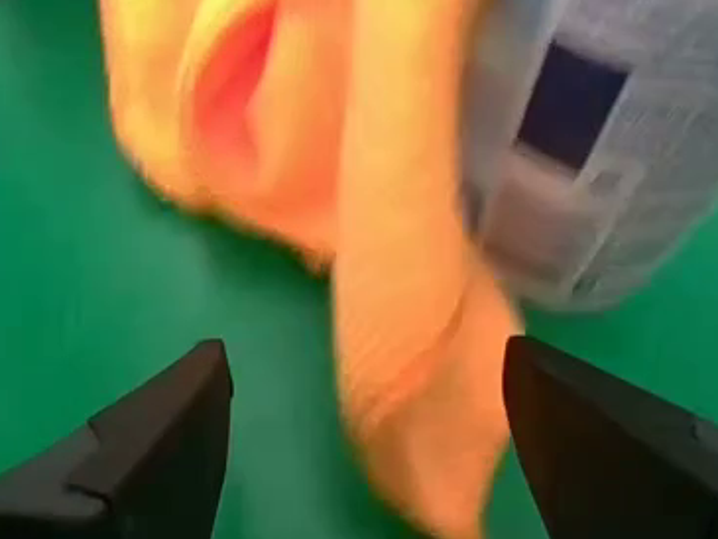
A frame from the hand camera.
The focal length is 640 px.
After the wrist spins the camera 180 degrees about its viewing axis, where does the white care label located at (669, 24) appear, left or right?
=> Left
Is the white care label located at (669, 24) most distant from the left or right edge of the photo?
=> Left
